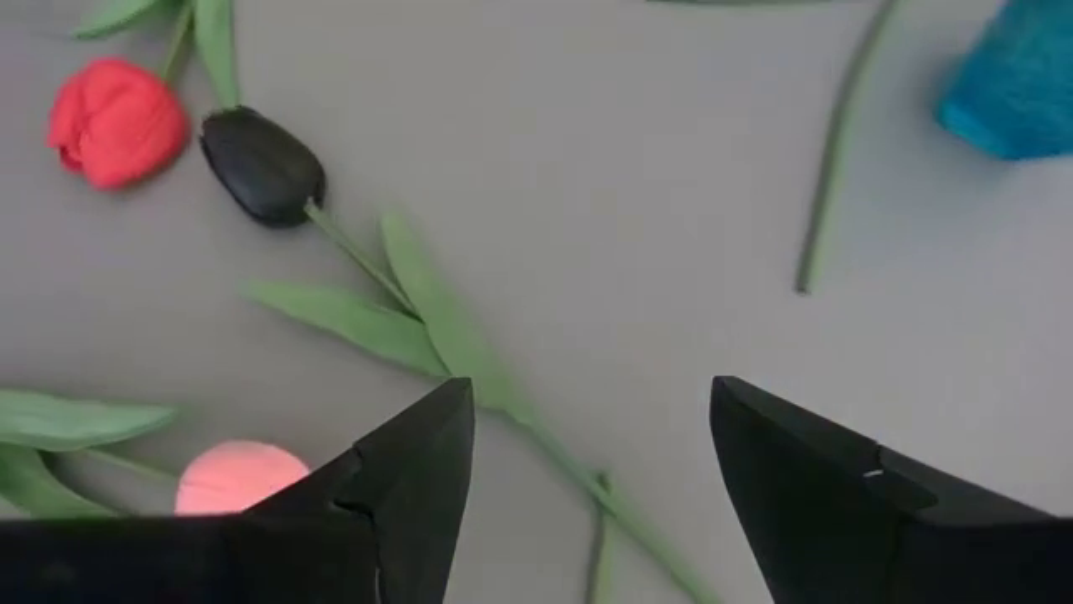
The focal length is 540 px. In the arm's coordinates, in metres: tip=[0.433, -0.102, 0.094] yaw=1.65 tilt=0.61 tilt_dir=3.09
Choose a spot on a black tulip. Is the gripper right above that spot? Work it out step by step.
Black tulip: pixel (265, 166)
Going straight down, the gripper lands at: (543, 418)
Offset right in the image ≈ -0.102 m
Offset up in the image ≈ 0.084 m
Image right, in the arm's axes = (cos(yaw), sin(yaw)) = (cos(1.65), sin(1.65)) = (-0.079, 0.997)
Image up, in the arm's axes = (-sin(yaw), cos(yaw)) = (-0.997, -0.079)
Move = offset right · image right + offset up · image up = -0.102 · (-0.079, 0.997) + 0.084 · (-0.997, -0.079) = (-0.076, -0.108) m
Goal = tip + move = (0.433, -0.102) + (-0.076, -0.108) = (0.357, -0.210) m
Distance to move = √((-0.076)² + (-0.108)²) = 0.132 m
Lined up (within 0.02 m)? 0.132 ≥ 0.02, so no
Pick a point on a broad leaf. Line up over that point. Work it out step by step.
Broad leaf: pixel (337, 311)
Going straight down, the gripper lands at: (543, 418)
Offset right in the image ≈ -0.077 m
Offset up in the image ≈ 0.038 m
Image right, in the arm's axes = (cos(yaw), sin(yaw)) = (cos(1.65), sin(1.65)) = (-0.079, 0.997)
Image up, in the arm's axes = (-sin(yaw), cos(yaw)) = (-0.997, -0.079)
Move = offset right · image right + offset up · image up = -0.077 · (-0.079, 0.997) + 0.038 · (-0.997, -0.079) = (-0.032, -0.080) m
Goal = tip + move = (0.433, -0.102) + (-0.032, -0.080) = (0.401, -0.182) m
Distance to move = √((-0.032)² + (-0.080)²) = 0.086 m
Lined up already (within 0.02 m)? 0.086 ≥ 0.02, so no
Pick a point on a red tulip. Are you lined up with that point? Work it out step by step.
Red tulip: pixel (118, 119)
Going straight down, the gripper lands at: (543, 418)
Offset right in the image ≈ -0.156 m
Offset up in the image ≈ 0.101 m
Image right, in the arm's axes = (cos(yaw), sin(yaw)) = (cos(1.65), sin(1.65)) = (-0.079, 0.997)
Image up, in the arm's axes = (-sin(yaw), cos(yaw)) = (-0.997, -0.079)
Move = offset right · image right + offset up · image up = -0.156 · (-0.079, 0.997) + 0.101 · (-0.997, -0.079) = (-0.088, -0.164) m
Goal = tip + move = (0.433, -0.102) + (-0.088, -0.164) = (0.345, -0.266) m
Distance to move = √((-0.088)² + (-0.164)²) = 0.186 m
Lined up (within 0.02 m)? 0.186 ≥ 0.02, so no
